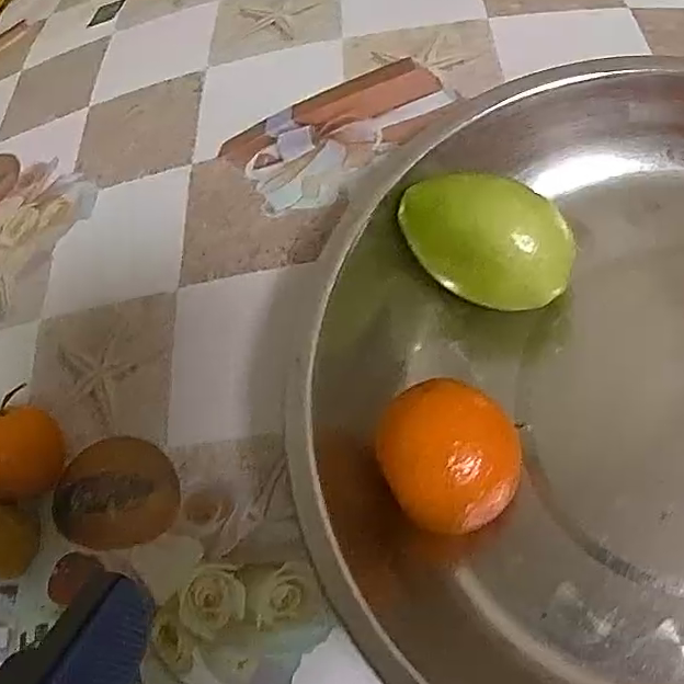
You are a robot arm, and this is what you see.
Does the left half of the photo contain less or more of the green fruit near (498, 243) than the right half? -> less
To back away from the metal plate near (553, 645), should the gripper move toward the left or right side of the image? -> left
